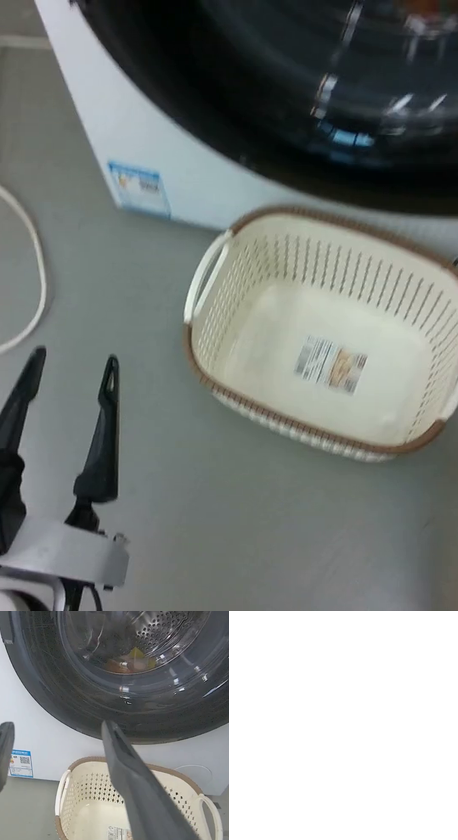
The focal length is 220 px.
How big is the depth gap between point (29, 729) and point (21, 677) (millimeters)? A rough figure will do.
115 millimeters
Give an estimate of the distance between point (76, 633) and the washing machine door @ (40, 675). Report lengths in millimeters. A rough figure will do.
108 millimeters
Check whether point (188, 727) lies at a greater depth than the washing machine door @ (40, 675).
yes
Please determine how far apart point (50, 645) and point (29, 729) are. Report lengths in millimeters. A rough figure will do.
221 millimeters
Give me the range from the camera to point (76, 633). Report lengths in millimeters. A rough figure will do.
413 millimeters
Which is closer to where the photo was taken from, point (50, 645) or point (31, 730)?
point (50, 645)
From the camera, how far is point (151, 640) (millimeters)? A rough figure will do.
446 millimeters
